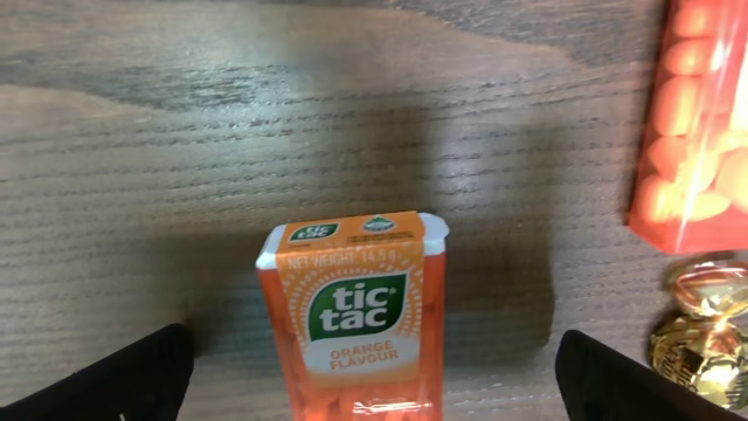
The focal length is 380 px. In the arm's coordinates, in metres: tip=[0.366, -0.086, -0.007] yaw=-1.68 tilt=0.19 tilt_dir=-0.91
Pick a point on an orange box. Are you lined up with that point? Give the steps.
Orange box: pixel (355, 316)
Where the gripper would land: (366, 351)
Gap right in the picture ≈ -0.002 m
Gap up in the picture ≈ 0.019 m
Picture right, in the arm's axes = (cos(yaw), sin(yaw)) = (cos(-1.68), sin(-1.68)) = (-0.109, -0.994)
Picture up, in the arm's axes = (-sin(yaw), cos(yaw)) = (0.994, -0.109)
Move = gap right * picture right + gap up * picture up = -0.002 * (-0.109, -0.994) + 0.019 * (0.994, -0.109) = (0.019, 0.000) m
Target = tip + move = (0.366, -0.086) + (0.019, 0.000) = (0.385, -0.086) m
Length of the move = sqrt(0.019^2 + 0.000^2) = 0.019 m
Lined up (within 0.02 m)? 0.019 < 0.02, so yes
